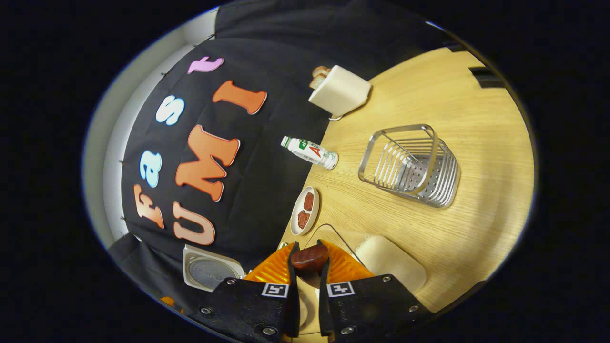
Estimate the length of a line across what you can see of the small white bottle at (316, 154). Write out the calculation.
Physical span: about 18.3 cm
Opposite edges: (282, 140), (337, 163)
Span in pixels = sqrt((337 - 282)^2 + (163 - 140)^2) = 60 px
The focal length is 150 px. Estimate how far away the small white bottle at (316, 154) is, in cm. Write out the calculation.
Depth = focal length * physical span / span in pixels = 150 * 18.3 / 60 = 45.8 cm
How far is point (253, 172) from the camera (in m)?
0.74
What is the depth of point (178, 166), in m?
0.62
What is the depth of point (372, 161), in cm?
31.4
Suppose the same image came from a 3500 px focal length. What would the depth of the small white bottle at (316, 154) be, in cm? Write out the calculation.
Depth = focal length * physical span / span in pixels = 3500 * 18.3 / 60 = 1067.5 cm
